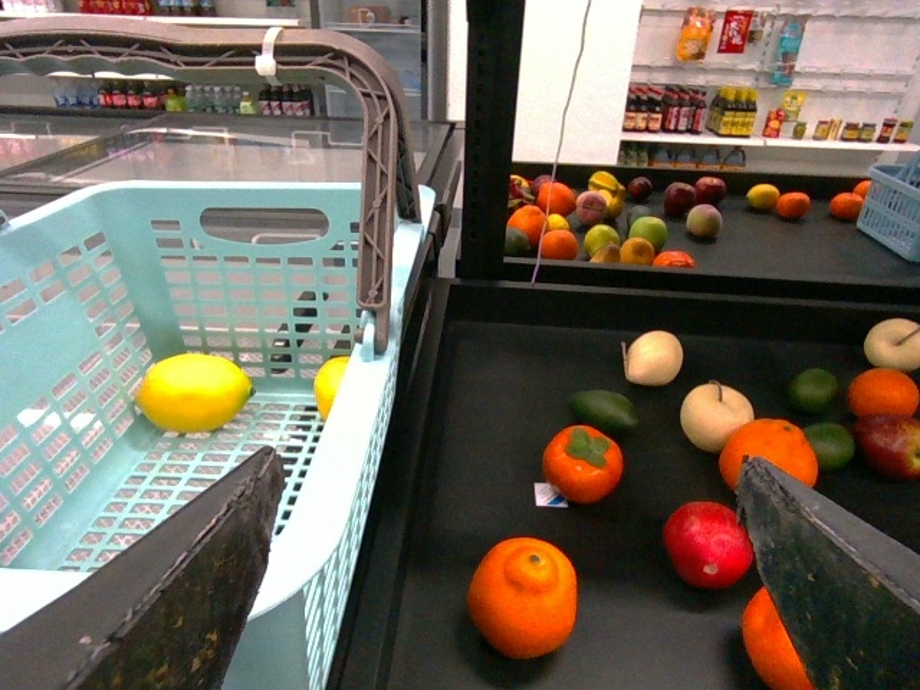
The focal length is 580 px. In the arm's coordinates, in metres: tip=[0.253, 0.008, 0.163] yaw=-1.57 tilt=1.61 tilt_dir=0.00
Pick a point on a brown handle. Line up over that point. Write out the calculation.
Brown handle: at (377, 137)
Where the gripper would land: below the image
Offset right in the image ~ -0.043 m
Offset up in the image ~ 0.171 m
Image right, in the arm's axes = (cos(yaw), sin(yaw)) = (cos(-1.57), sin(-1.57)) = (0.001, -1.000)
Image up, in the arm's axes = (-sin(yaw), cos(yaw)) = (1.000, 0.001)
Move = offset right * image right + offset up * image up = -0.043 * (0.001, -1.000) + 0.171 * (1.000, 0.001) = (0.171, 0.043) m
Goal = tip + move = (0.253, 0.008) + (0.171, 0.043) = (0.424, 0.051) m
Distance to move = sqrt(0.171**2 + 0.043**2) = 0.176 m
Lined up before moving (within 0.02 m)? 0.176 >= 0.02, so no
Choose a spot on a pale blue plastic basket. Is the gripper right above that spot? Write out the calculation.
Pale blue plastic basket: at (86, 308)
Where the gripper would land: below the image
Offset right in the image ~ -0.285 m
Offset up in the image ~ 0.319 m
Image right, in the arm's axes = (cos(yaw), sin(yaw)) = (cos(-1.57), sin(-1.57)) = (0.001, -1.000)
Image up, in the arm's axes = (-sin(yaw), cos(yaw)) = (1.000, 0.001)
Move = offset right * image right + offset up * image up = -0.285 * (0.001, -1.000) + 0.319 * (1.000, 0.001) = (0.319, 0.285) m
Goal = tip + move = (0.253, 0.008) + (0.319, 0.285) = (0.572, 0.293) m
Distance to move = sqrt(0.319**2 + 0.285**2) = 0.428 m
Lined up (within 0.02 m)? 0.428 >= 0.02, so no
